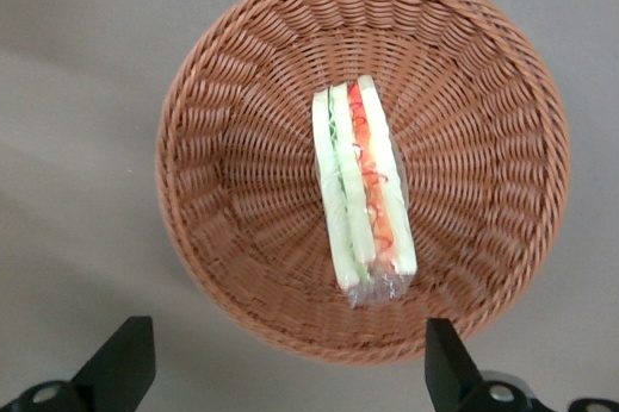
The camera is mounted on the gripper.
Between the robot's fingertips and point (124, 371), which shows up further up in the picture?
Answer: the robot's fingertips
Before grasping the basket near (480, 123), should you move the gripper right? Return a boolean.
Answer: true
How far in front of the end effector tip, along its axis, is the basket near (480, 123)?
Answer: 20.2 cm
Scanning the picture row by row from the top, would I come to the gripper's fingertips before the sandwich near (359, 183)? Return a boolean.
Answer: false
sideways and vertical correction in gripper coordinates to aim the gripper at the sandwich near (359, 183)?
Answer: right 3.3 cm, then up 2.7 cm
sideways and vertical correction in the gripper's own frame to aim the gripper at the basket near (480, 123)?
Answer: right 13.0 cm, then up 6.1 cm
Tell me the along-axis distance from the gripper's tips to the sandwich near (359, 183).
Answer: 12.8 cm
